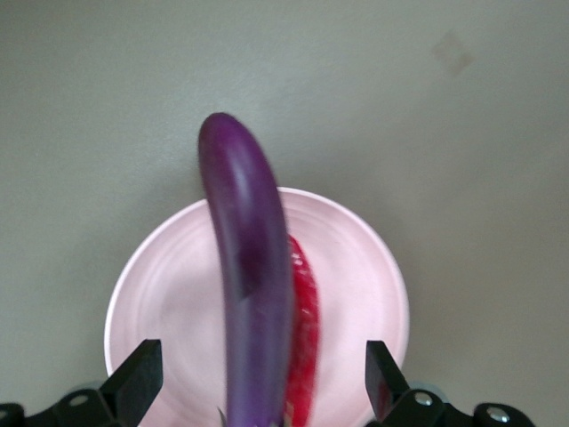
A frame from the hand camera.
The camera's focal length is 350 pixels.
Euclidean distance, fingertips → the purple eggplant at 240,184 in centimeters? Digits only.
8.1
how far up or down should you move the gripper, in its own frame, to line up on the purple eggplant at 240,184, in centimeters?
7.8 up
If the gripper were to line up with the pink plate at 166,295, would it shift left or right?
left
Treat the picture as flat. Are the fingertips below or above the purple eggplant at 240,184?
below
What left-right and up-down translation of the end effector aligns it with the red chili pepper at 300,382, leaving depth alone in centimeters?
1.9 right, then 5.3 down
